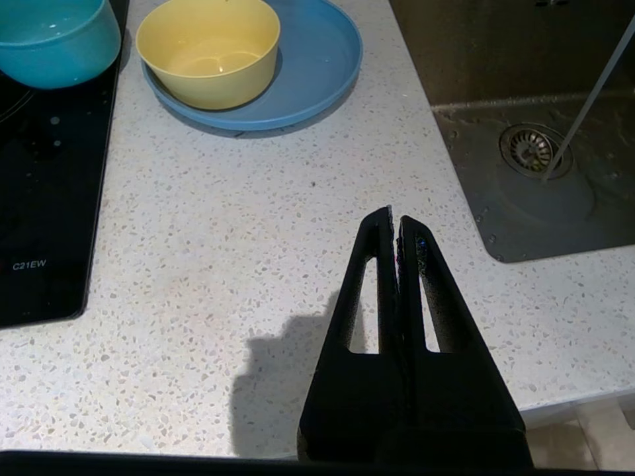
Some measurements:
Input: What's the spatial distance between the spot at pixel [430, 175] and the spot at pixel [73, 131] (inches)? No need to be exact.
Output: roughly 12 inches
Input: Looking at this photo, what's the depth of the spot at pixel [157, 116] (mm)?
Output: Roughly 381 millimetres from the viewpoint.
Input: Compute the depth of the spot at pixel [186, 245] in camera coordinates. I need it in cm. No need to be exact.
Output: Around 32 centimetres.
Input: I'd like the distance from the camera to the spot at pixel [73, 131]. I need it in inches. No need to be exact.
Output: Somewhere near 15 inches.
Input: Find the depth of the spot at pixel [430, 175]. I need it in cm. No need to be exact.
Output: Roughly 35 centimetres from the viewpoint.
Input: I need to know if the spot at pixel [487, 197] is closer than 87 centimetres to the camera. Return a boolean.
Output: True
